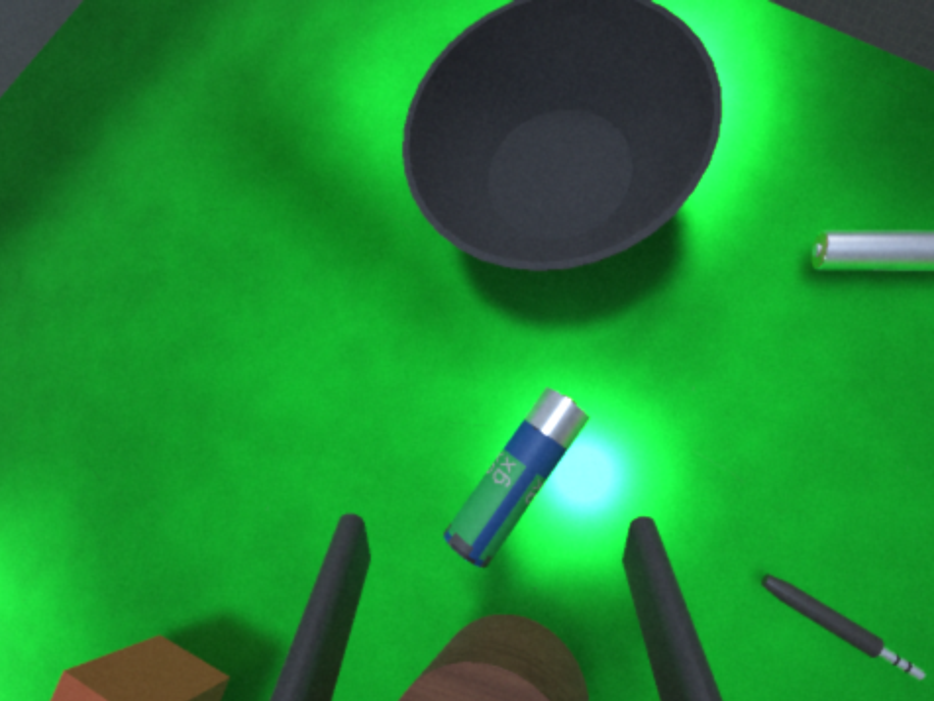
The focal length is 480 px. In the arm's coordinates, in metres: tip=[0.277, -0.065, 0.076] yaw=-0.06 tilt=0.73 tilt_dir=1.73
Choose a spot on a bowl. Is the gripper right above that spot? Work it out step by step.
Bowl: pixel (562, 130)
Spot straight below the gripper: (525, 519)
Error right in the picture ≈ 0.021 m
Error up in the picture ≈ 0.172 m
Picture right, in the arm's axes = (cos(yaw), sin(yaw)) = (cos(-0.06), sin(-0.06)) = (0.998, -0.060)
Picture up, in the arm's axes = (-sin(yaw), cos(yaw)) = (0.060, 0.998)
Move = error right × picture right + error up × picture up = 0.021 × (0.998, -0.060) + 0.172 × (0.060, 0.998) = (0.031, 0.170) m
Target = tip + move = (0.277, -0.065) + (0.031, 0.170) = (0.308, 0.105) m
Length of the move = √(0.031² + 0.170²) = 0.173 m
Lined up (within 0.02 m)? 0.173 ≥ 0.02, so no
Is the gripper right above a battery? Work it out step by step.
Battery: pixel (515, 478)
Spot straight below the gripper: (525, 519)
Error right in the picture ≈ 0.000 m
Error up in the picture ≈ 0.017 m
Picture right, in the arm's axes = (cos(yaw), sin(yaw)) = (cos(-0.06), sin(-0.06)) = (0.998, -0.060)
Picture up, in the arm's axes = (-sin(yaw), cos(yaw)) = (0.060, 0.998)
Move = error right × picture right + error up × picture up = 0.000 × (0.998, -0.060) + 0.017 × (0.060, 0.998) = (0.001, 0.017) m
Target = tip + move = (0.277, -0.065) + (0.001, 0.017) = (0.278, -0.048) m
Length of the move = √(0.001² + 0.017²) = 0.017 m
Lined up (within 0.02 m)? 0.017 < 0.02, so yes
